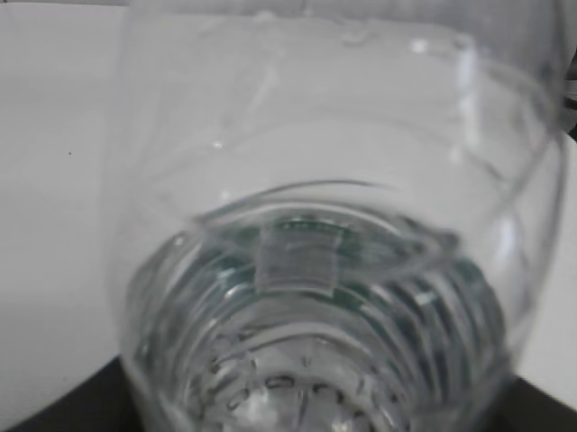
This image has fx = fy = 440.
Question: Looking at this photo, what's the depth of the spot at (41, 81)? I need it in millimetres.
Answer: 338 millimeters

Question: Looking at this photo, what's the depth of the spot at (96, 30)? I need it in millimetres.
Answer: 437 millimeters

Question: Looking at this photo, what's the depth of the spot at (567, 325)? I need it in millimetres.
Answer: 179 millimeters

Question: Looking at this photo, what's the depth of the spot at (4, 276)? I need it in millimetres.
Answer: 184 millimeters

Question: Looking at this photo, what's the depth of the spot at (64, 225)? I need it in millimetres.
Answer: 211 millimeters

